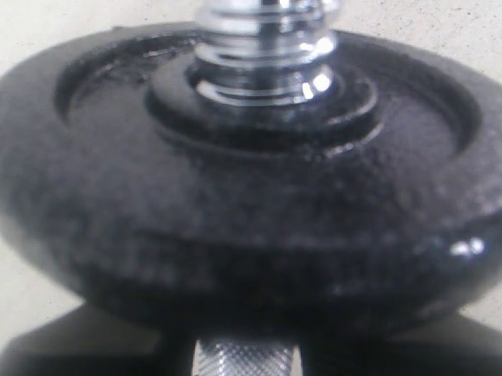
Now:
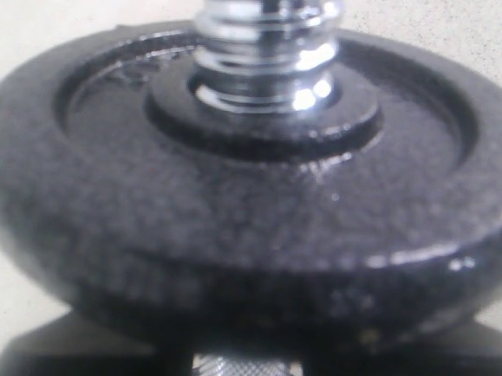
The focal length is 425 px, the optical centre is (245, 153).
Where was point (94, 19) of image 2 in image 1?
[36, 42]
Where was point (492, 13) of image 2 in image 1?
[422, 45]
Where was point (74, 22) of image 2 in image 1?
[16, 44]
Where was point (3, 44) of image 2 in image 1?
out of view
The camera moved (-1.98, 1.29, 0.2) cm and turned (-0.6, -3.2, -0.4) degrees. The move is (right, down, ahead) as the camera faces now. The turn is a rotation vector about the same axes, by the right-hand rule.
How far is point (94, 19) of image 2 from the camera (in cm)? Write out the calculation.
Match in image 1: (36, 42)
Lens distortion: small
Without the rotation = (36, 42) rotated by (0.6, 3.2, 0.4) degrees = (65, 39)
Parallax in x = 65 - 94 = -29 px
Pixels from centre = 65 - 245 = -180 px
Depth = (focal length × move right - pixels from centre × move ahead) / parallax = (425 × (-1.98) - (-180) × 0.2) / (-29) = (-841.5 - (-36)) / (-29) = -805.5 / (-29) = 27.8 cm
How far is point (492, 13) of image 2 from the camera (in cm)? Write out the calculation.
Match in image 1: (422, 45)
Lens distortion: small
Without the rotation = (422, 45) rotated by (0.6, 3.2, 0.4) degrees = (452, 39)
Parallax in x = 452 - 492 = -40 px
Pixels from centre = 452 - 245 = 207 px
Depth = (focal length × move right - pixels from centre × move ahead) / parallax = (425 × (-1.98) - 207 × 0.2) / (-40) = (-841.5 - 41.4) / (-40) = -882.9 / (-40) = 22.1 cm
